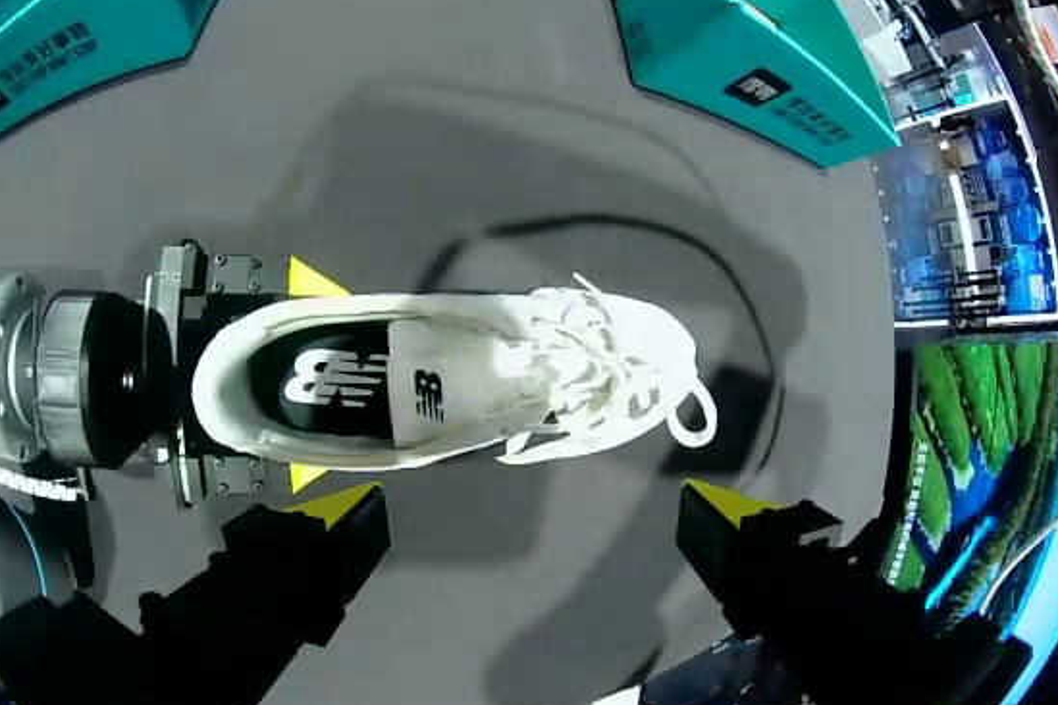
(1) The shoe near (363, 382) is how far from the white tongue near (453, 376) in cm?
Solution: 6.3
(2) Determine the physical width of the shoe near (363, 382). (in cm)
Solution: 6.7
(3) Who's closer to the camera, the white tongue or the shoe near (363, 382)?
Solution: white tongue
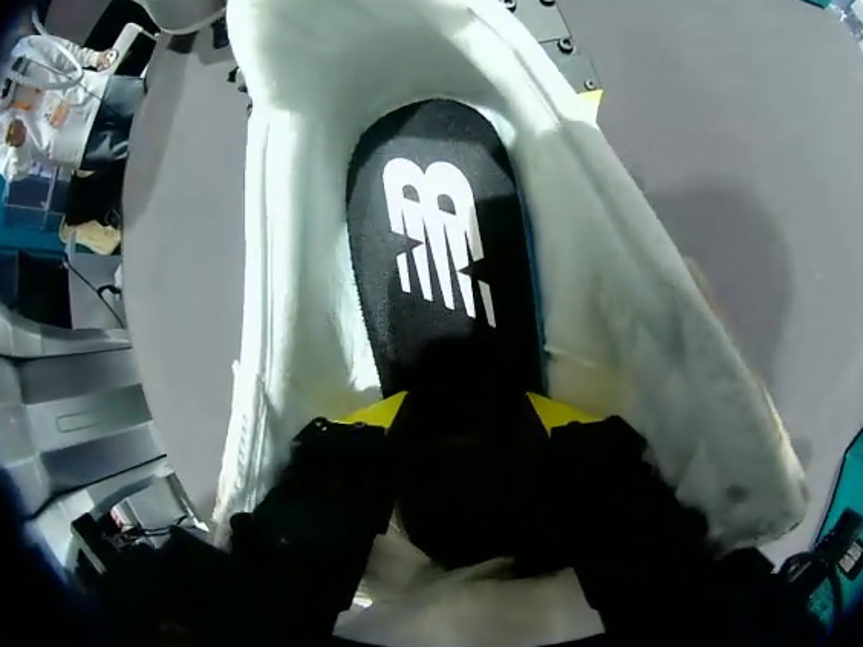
(4) The shoe near (441, 196) is how far from the insole near (438, 230) in cm?
Solution: 1.1
(5) Determine the physical width of the insole. (in cm)
Solution: 5.8
